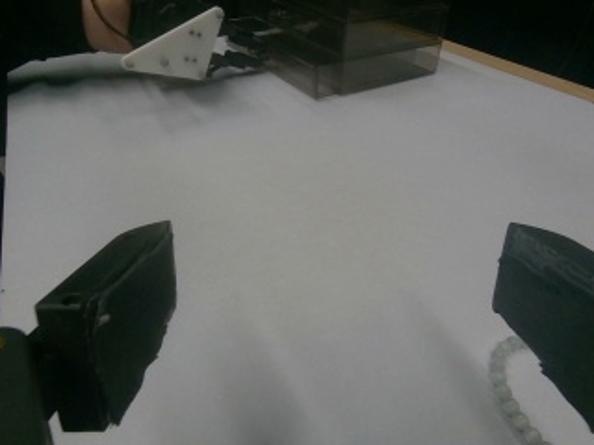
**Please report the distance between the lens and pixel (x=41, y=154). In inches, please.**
Approximately 12.4 inches

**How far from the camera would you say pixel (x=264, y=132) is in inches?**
Approximately 13.4 inches

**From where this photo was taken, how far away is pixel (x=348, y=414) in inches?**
Approximately 6.2 inches

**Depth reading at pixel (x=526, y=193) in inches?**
Approximately 10.7 inches

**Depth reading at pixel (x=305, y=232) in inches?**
Approximately 9.4 inches

